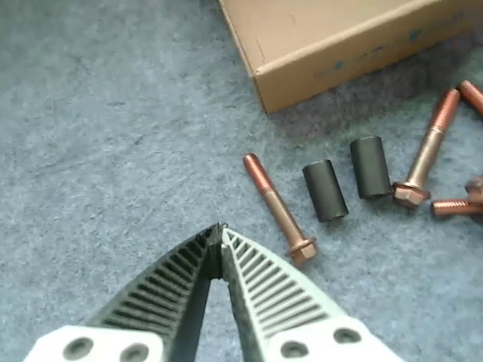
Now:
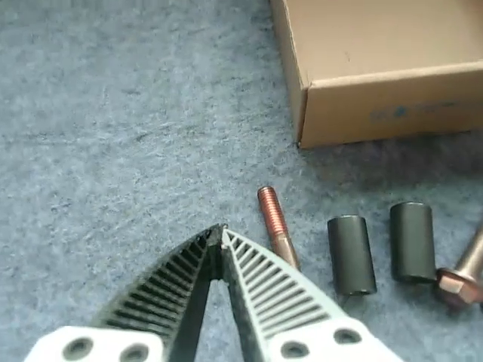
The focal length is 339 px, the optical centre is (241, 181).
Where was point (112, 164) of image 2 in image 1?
[122, 169]
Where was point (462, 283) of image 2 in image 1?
[410, 191]
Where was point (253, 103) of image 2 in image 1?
[219, 84]
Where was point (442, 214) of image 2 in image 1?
[393, 136]
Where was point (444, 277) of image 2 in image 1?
[397, 189]
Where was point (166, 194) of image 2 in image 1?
[172, 182]
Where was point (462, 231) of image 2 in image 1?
[411, 146]
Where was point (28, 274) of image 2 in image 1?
[91, 271]
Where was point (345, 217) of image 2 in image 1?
[314, 163]
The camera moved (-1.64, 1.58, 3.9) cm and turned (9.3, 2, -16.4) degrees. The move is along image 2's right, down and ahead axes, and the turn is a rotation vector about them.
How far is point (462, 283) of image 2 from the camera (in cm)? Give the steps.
Match in image 1: (410, 191)
Lens distortion: small
With the camera's turn undone = (410, 191) rotated by (-9.3, -2, 16.4) degrees = (383, 292)
Shift in x = 383 − 462 = -79 px
Pixels from centre = 383 − 241 = 142 px
Depth = (focal length × move right − pixels from centre × move ahead) / shift = (339 × (-1.64) − 142 × 3.9) / (-79) = (-555.96 − 553.8) / (-79) = -1109.76 / (-79) = 14.0 cm
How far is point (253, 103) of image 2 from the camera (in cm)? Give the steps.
Match in image 1: (219, 84)
Lens distortion: small
With the camera's turn undone = (219, 84) rotated by (-9.3, -2, 16.4) degrees = (228, 137)
Shift in y = 137 − 103 = 34 px
Pixels from centre = 137 − 181 = -44 px
Depth = (focal length × move down − pixels from centre × move ahead) / shift = (339 × 1.58 − (-44) × 3.9) / 34 = (535.62 − (-171.6)) / 34 = 707.22 / 34 = 20.8 cm
